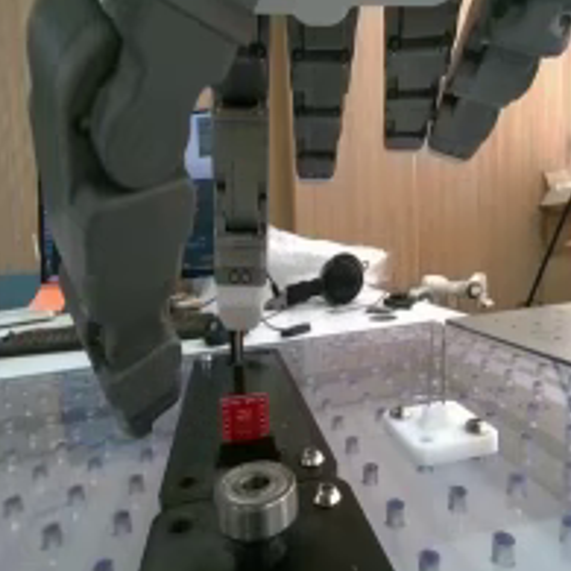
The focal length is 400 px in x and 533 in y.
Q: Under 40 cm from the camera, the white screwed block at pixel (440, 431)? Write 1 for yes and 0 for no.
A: 1
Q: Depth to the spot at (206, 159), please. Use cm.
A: roughly 102.8 cm
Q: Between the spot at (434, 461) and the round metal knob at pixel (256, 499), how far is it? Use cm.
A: roughly 9.0 cm
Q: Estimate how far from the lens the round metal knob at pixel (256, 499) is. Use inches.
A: roughly 4.3 in
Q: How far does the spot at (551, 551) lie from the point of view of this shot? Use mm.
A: roughly 115 mm
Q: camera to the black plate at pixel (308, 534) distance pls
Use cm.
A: roughly 12.0 cm
